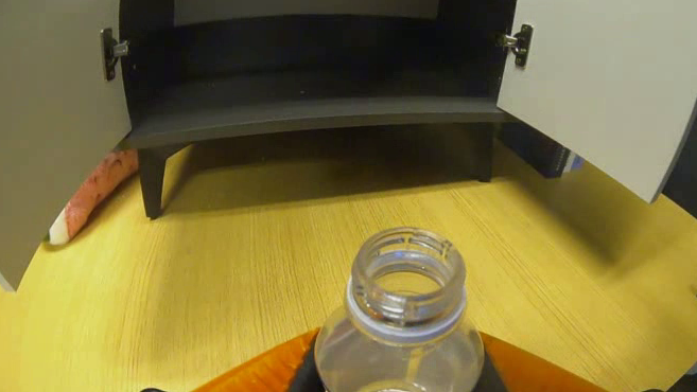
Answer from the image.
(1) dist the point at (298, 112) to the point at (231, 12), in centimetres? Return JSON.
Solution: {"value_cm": 30.0}
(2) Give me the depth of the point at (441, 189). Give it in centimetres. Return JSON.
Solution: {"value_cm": 41.4}
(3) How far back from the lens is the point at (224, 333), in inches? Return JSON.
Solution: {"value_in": 9.6}
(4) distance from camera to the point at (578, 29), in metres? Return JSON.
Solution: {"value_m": 0.222}
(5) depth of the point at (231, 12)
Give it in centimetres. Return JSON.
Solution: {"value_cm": 44.7}
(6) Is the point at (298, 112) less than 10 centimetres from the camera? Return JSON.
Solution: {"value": false}
